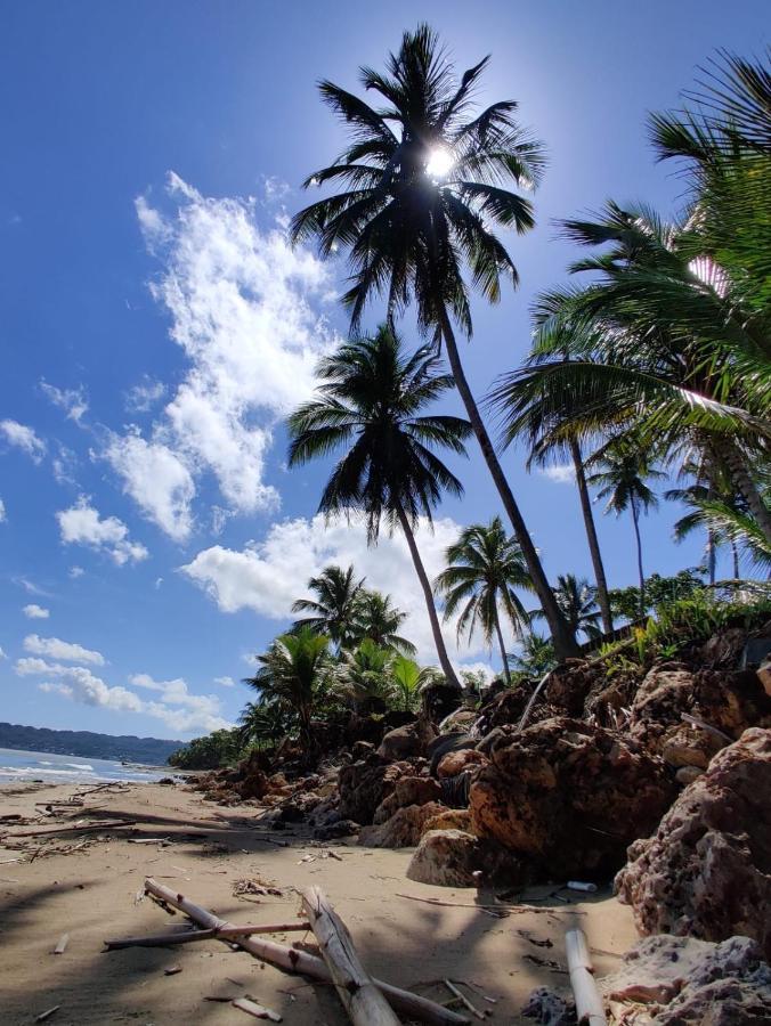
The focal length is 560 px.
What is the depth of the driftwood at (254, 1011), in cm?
218.4
